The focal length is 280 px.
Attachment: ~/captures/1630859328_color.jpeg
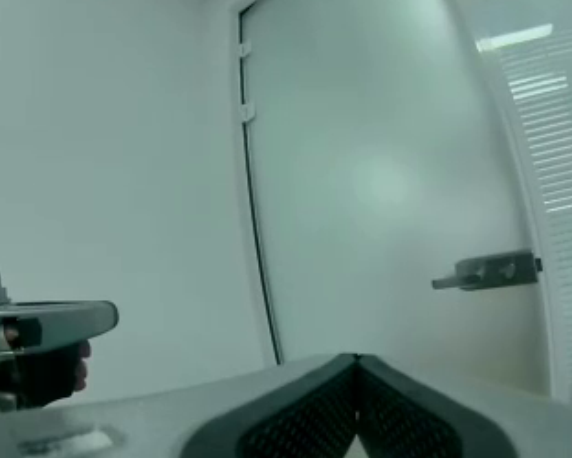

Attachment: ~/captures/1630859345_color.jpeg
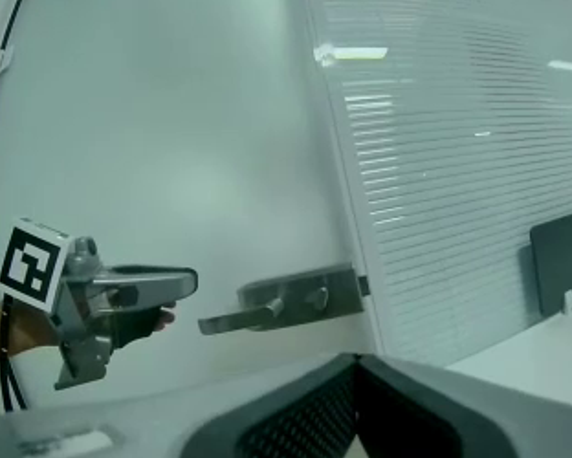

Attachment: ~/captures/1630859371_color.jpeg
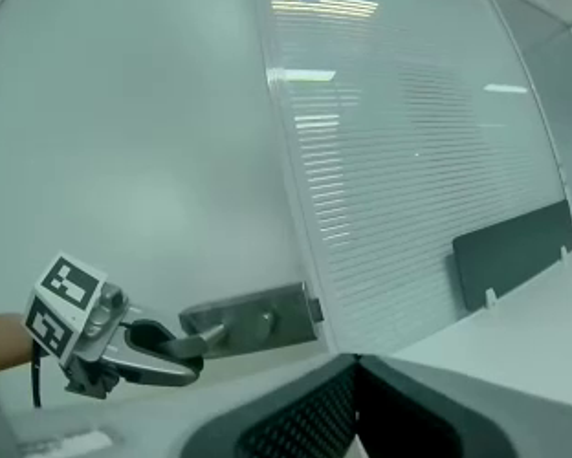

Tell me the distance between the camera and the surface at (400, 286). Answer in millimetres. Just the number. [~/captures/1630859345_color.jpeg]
509

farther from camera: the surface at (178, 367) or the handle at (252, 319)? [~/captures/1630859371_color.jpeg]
handle at (252, 319)

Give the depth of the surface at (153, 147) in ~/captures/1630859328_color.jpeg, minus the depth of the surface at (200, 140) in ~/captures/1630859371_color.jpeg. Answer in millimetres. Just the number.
438

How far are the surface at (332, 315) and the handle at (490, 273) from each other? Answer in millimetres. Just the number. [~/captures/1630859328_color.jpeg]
519

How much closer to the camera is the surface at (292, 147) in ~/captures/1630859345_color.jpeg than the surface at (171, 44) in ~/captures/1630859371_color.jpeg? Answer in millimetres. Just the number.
110

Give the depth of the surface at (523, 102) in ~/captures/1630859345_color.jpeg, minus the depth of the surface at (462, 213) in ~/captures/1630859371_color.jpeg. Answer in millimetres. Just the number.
-221

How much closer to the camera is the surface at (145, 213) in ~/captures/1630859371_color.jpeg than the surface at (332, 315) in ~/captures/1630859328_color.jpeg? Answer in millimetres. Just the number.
256

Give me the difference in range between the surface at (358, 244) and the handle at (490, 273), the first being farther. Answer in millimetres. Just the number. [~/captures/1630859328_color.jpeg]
349

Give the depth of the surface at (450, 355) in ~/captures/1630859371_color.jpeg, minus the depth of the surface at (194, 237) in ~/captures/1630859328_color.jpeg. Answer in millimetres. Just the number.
-612

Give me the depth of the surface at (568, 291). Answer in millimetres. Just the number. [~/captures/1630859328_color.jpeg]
431

